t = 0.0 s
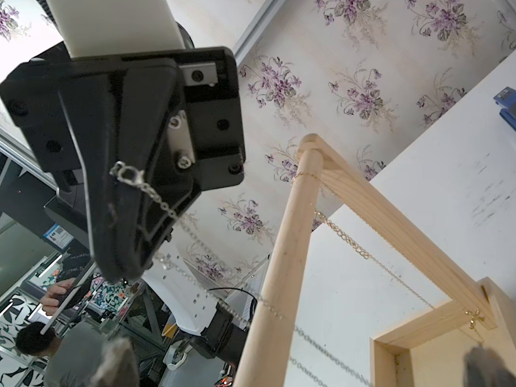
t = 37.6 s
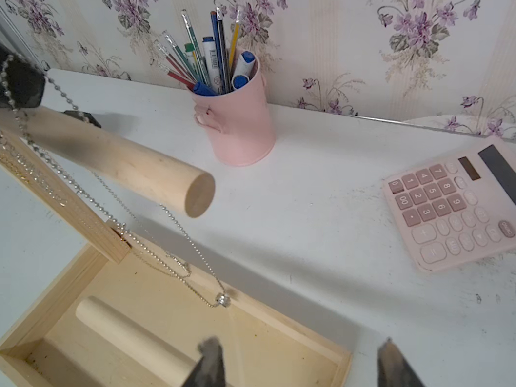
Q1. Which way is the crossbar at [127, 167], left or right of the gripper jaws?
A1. left

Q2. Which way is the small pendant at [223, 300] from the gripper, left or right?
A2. left

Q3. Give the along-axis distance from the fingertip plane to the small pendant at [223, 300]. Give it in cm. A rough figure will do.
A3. around 18 centimeters

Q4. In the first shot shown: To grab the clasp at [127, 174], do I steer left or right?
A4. left

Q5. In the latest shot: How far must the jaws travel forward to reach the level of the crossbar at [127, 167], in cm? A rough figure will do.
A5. around 6 centimeters

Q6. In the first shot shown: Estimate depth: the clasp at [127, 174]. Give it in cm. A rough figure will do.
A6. around 12 centimeters

